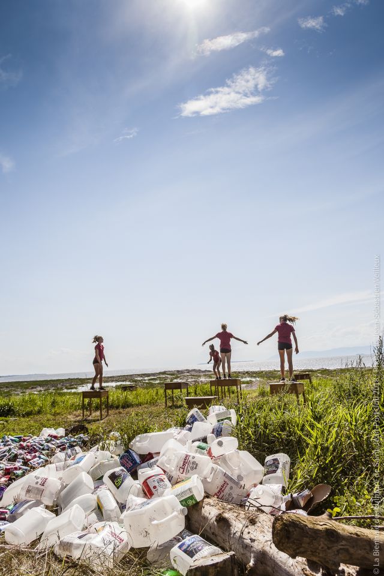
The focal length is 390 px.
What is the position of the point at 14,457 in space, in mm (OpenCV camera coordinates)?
(-2498, 2388, 5539)

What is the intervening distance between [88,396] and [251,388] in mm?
8484

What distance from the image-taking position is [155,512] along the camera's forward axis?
3.04 m

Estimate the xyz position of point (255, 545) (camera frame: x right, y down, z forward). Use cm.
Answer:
(41, 166, 254)

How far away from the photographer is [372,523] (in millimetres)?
2803

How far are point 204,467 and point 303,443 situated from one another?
1.24 m

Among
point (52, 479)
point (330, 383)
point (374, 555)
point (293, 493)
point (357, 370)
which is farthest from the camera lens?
point (330, 383)

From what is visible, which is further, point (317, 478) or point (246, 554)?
point (317, 478)

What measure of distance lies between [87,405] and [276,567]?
1085 cm

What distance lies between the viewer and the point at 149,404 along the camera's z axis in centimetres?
1223

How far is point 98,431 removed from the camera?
6383 millimetres

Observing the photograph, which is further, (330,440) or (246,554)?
(330,440)

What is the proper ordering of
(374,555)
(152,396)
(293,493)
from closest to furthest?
(374,555), (293,493), (152,396)

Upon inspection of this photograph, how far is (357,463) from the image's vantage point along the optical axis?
3855 mm

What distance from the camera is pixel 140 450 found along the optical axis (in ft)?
15.6

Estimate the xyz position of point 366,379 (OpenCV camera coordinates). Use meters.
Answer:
(2.96, 1.55, 6.68)

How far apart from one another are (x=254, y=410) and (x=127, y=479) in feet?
6.79

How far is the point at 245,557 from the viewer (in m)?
2.57

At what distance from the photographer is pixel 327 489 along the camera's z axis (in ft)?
10.2

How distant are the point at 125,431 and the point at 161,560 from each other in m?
2.57

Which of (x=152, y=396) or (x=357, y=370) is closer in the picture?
(x=357, y=370)

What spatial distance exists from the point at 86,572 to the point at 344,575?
5.31 feet

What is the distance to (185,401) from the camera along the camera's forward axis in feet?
27.7
